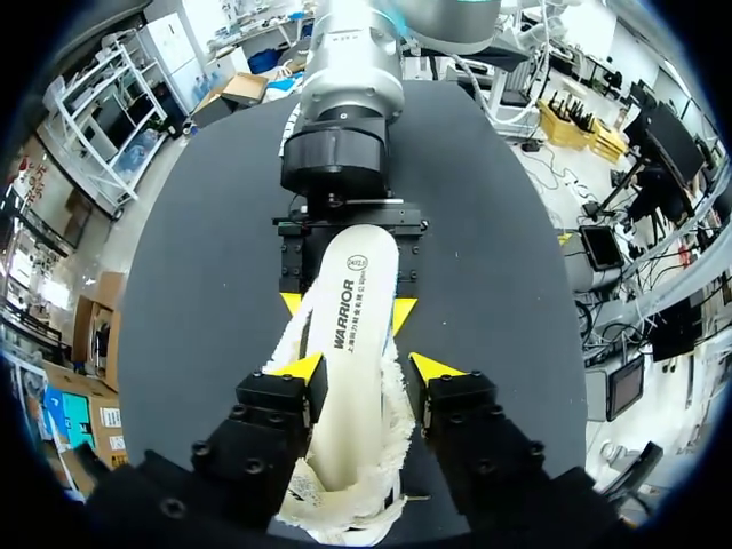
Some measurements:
Q: From the camera's point of view, is the point at x=340, y=129 more than 52 millimeters away?
A: Yes
Q: Depth comparison between the point at x=421, y=64 and the point at x=313, y=277: which is farther?
A: The point at x=421, y=64 is farther.
Q: How far into the scene is the point at x=442, y=133, counting from the camera? A rough figure will do.
A: About 321 millimeters.
